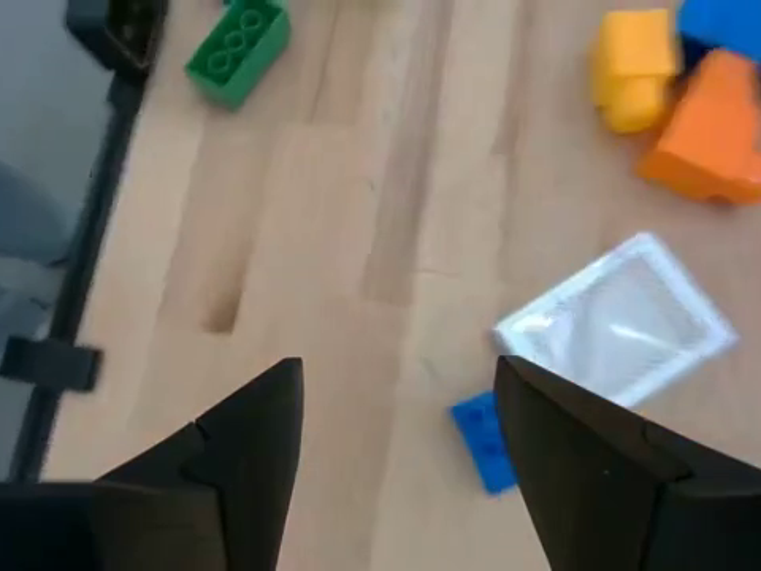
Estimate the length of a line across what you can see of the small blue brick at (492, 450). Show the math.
Actual span ≈ 4.6 cm
Opposite edges: (470, 399), (510, 489)
Span in the image = sqrt((510 - 470)^2 + (489 - 399)^2) = 98 px
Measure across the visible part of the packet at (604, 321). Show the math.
Actual span ≈ 6.7 cm
Opposite edges: (574, 274), (652, 396)
Span in the image = sqrt((652 - 574)^2 + (396 - 274)^2) = 145 px
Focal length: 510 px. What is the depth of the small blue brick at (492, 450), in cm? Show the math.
Distance = focal length * actual span / span in the image = 510 * 4.6 / 98 = 23.9 cm
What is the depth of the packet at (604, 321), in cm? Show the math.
Distance = focal length * actual span / span in the image = 510 * 6.7 / 145 = 23.6 cm
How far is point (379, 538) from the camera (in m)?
0.256
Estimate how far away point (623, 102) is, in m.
0.263
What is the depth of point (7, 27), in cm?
137.3
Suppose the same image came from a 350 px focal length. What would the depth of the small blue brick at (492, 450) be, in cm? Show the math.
Distance = focal length * actual span / span in the image = 350 * 4.6 / 98 = 16.4 cm
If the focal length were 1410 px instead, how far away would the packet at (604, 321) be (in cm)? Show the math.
Distance = focal length * actual span / span in the image = 1410 * 6.7 / 145 = 65.2 cm
